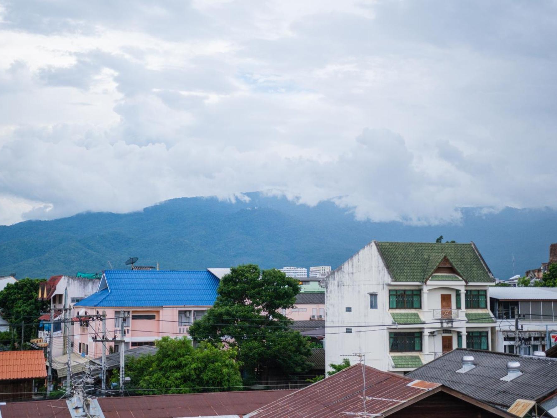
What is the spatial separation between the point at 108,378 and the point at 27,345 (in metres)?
28.3

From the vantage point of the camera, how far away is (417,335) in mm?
42653

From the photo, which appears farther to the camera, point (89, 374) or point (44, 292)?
point (44, 292)

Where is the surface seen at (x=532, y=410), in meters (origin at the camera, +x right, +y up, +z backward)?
(8.61, -6.85, -21.92)

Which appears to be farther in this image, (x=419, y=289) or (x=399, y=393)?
(x=419, y=289)

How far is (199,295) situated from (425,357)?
21729 millimetres

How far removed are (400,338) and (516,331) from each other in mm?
9539

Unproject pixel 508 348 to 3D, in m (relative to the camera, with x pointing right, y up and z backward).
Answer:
(15.99, -9.69, -44.96)

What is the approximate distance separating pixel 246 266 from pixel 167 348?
1336cm

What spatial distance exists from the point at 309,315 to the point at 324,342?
23.3 meters

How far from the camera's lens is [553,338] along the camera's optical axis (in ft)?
145

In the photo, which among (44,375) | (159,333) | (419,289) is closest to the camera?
(44,375)

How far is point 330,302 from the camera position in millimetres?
48324

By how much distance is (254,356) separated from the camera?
4293cm

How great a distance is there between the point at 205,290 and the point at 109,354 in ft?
38.9

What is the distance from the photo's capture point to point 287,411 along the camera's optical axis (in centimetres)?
1948

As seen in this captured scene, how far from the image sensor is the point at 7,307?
251 ft

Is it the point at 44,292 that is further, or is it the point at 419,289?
the point at 44,292

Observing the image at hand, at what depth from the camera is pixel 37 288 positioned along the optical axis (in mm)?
75347

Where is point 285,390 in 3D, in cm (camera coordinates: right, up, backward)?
(29, -761, -2709)

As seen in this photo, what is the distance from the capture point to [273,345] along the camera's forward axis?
43529 millimetres

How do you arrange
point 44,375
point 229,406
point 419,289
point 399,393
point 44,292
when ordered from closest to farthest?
point 399,393 → point 229,406 → point 44,375 → point 419,289 → point 44,292

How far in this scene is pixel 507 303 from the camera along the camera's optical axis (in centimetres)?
4640
